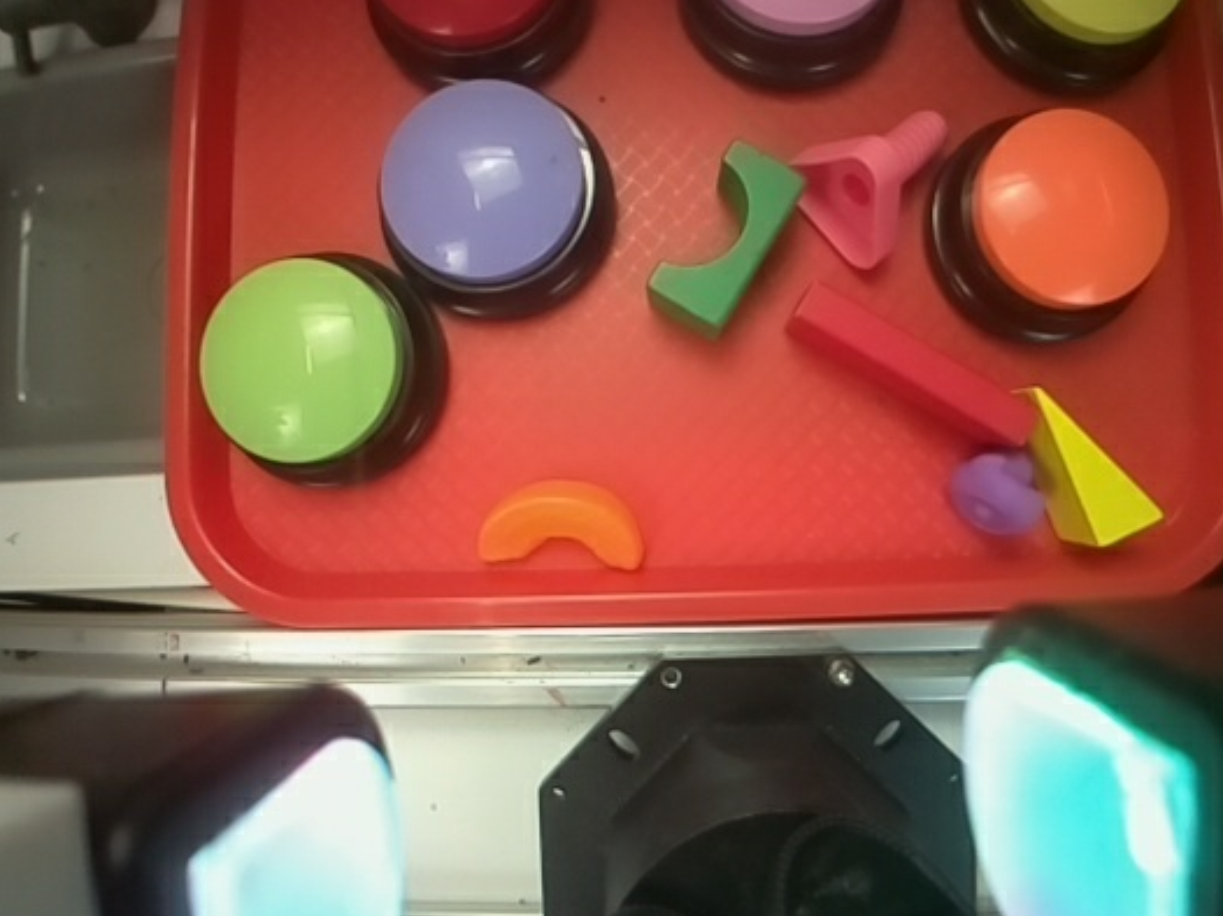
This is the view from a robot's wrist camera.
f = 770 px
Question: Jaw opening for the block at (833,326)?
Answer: 19 mm or so.

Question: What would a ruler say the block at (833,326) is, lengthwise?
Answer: Somewhere around 95 mm.

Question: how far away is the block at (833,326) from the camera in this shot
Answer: About 263 mm from the camera.

